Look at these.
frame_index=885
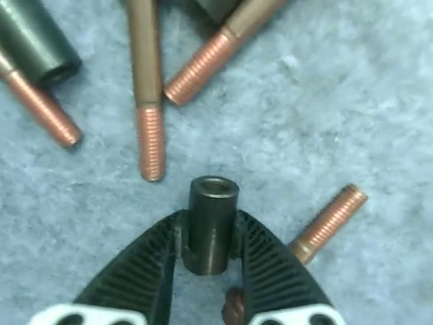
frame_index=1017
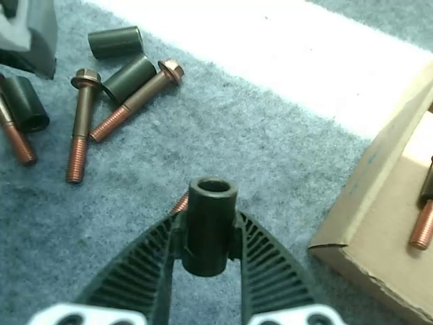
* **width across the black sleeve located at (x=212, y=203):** 1.9 centimetres.
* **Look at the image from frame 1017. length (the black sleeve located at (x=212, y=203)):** 3.9 centimetres.
